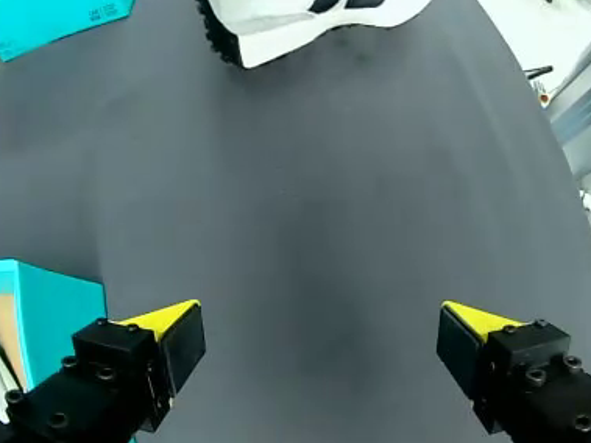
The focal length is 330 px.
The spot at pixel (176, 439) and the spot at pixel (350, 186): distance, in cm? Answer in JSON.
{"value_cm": 34}
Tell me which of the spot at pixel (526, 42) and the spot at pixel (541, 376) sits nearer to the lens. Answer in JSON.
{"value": "spot at pixel (541, 376)"}
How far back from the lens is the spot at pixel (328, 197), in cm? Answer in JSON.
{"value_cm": 35}
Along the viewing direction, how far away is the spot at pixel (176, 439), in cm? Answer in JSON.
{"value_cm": 28}
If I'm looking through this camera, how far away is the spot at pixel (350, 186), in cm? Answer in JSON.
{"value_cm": 36}
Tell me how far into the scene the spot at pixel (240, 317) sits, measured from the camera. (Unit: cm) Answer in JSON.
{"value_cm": 31}
